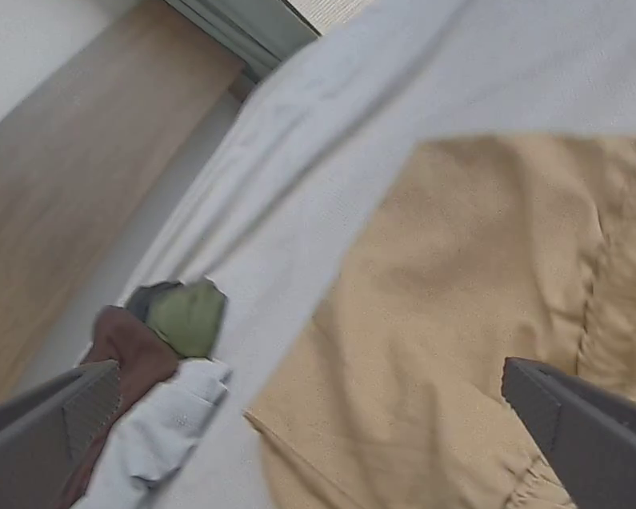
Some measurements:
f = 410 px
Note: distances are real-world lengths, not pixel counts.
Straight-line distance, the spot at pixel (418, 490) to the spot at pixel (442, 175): 19.3 cm.
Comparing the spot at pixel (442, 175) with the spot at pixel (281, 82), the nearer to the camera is the spot at pixel (442, 175).
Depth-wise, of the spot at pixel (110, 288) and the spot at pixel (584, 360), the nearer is the spot at pixel (584, 360).
